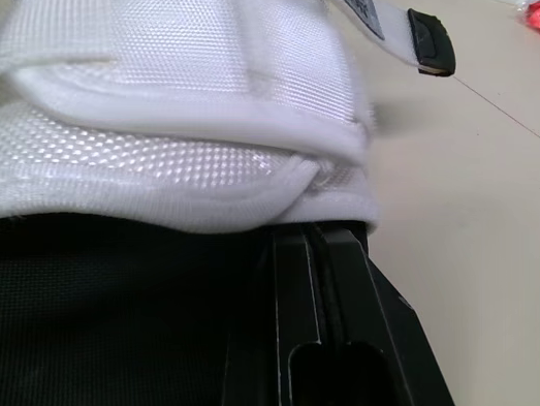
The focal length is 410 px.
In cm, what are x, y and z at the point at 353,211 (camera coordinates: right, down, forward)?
(1.7, 0.2, 8.0)

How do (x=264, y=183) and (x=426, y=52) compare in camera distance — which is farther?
(x=426, y=52)

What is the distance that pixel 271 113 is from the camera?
0.230ft

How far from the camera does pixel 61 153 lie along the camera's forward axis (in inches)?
2.40

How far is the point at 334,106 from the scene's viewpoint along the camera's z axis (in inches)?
3.21

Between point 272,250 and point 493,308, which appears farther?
point 493,308

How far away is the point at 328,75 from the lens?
87mm

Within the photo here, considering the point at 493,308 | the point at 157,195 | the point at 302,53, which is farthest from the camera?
the point at 493,308

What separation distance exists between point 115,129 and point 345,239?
42mm

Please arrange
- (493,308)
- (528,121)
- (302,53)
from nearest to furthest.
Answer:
1. (302,53)
2. (493,308)
3. (528,121)

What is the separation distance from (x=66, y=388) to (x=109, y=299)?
1.7cm

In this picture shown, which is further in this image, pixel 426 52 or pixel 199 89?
pixel 426 52

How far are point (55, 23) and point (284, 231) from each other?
5.2 cm

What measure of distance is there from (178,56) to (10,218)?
0.135 ft

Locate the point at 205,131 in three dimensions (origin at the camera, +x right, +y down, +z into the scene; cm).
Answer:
(-1.0, -1.2, 6.5)

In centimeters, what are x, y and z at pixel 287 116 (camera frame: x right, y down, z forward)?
(0.3, -1.5, 7.2)

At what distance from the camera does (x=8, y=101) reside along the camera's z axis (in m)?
0.066

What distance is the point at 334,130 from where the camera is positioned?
7.7 cm

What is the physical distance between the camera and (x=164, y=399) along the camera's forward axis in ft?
0.236

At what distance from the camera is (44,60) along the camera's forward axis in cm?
6.4

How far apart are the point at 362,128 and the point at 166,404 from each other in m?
0.066

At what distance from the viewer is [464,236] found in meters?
0.140

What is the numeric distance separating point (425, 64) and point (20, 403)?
0.494 feet
